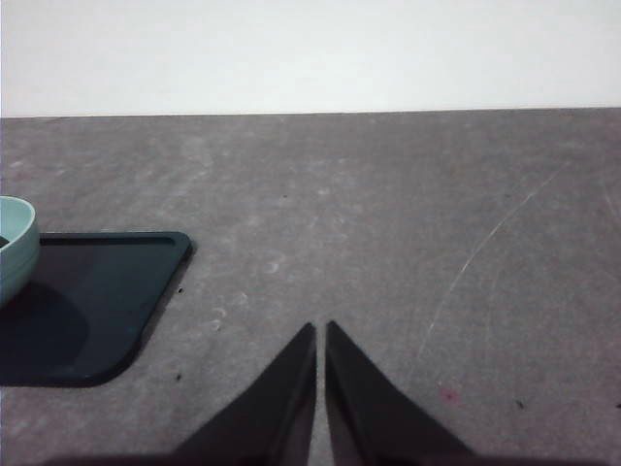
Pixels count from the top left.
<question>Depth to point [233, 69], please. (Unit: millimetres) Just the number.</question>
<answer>672</answer>
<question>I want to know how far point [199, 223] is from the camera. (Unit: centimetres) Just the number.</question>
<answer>41.9</answer>
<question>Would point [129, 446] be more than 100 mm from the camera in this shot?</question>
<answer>yes</answer>
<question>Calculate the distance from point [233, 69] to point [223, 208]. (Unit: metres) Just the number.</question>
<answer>0.323</answer>
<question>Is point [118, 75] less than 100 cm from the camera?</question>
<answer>yes</answer>
